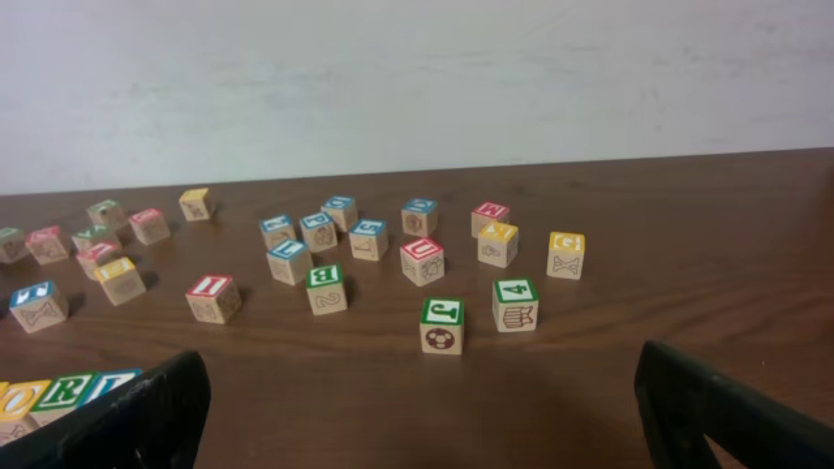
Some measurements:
[request] Going to the red-faced cube at pixel (421, 253) after the yellow-faced cube at pixel (566, 249), would the gripper head left or right?
[reply] left
[request] An instruction says 'move ___ from the red-faced cube at pixel (421, 253) to reach the yellow-faced cube at pixel (566, 249)' in the camera's view. Which word would make it wrong, right or left?
[reply] left
